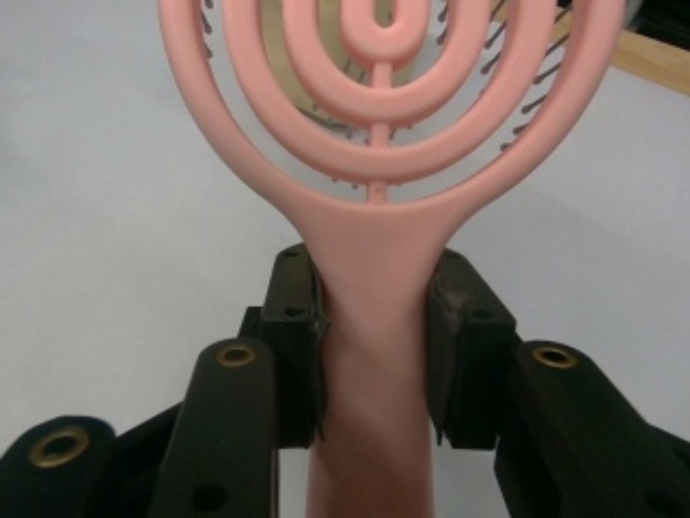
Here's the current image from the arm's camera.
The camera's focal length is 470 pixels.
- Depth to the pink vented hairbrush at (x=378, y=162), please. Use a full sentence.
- The depth of the pink vented hairbrush at (x=378, y=162) is 80mm.
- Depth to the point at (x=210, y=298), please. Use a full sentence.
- The depth of the point at (x=210, y=298) is 210mm.
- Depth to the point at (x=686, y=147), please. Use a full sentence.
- The depth of the point at (x=686, y=147) is 285mm.
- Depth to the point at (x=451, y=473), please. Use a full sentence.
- The depth of the point at (x=451, y=473) is 175mm.
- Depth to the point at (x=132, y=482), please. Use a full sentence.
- The depth of the point at (x=132, y=482) is 61mm.
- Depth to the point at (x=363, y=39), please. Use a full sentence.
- The depth of the point at (x=363, y=39) is 79mm.
